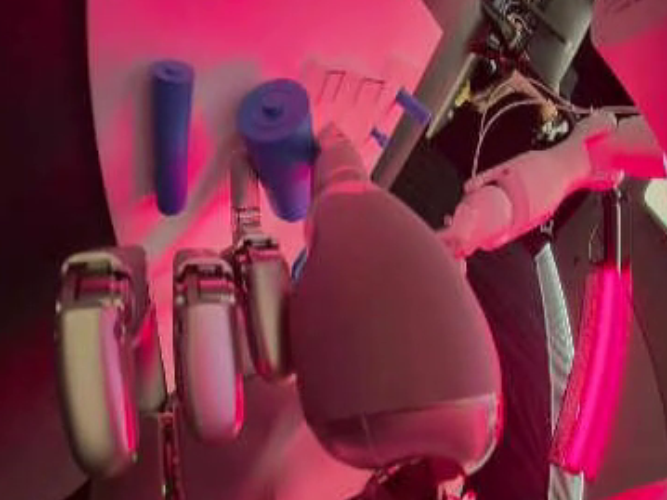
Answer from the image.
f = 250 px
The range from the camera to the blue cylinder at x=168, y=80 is 2.6 inches.
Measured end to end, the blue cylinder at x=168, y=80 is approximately 1.9 inches.
